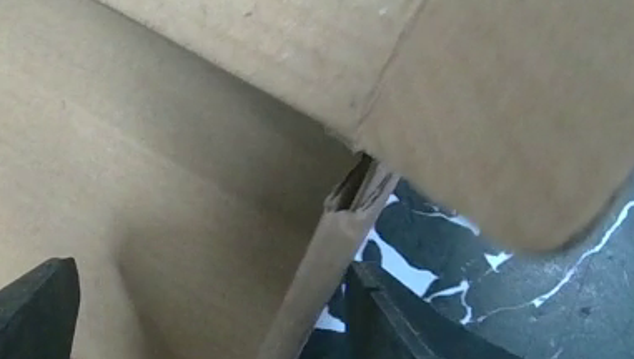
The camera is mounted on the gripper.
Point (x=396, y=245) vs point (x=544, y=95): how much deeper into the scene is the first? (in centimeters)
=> about 8.8 centimeters
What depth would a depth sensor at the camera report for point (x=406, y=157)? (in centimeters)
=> about 9.3 centimeters
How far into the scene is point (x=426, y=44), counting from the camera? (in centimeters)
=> about 9.1 centimeters
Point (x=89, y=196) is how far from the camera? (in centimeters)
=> about 17.5 centimeters
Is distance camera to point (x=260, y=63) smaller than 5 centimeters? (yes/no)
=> no
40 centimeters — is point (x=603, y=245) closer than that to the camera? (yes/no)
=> yes
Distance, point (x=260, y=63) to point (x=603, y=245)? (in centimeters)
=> about 10.6 centimeters
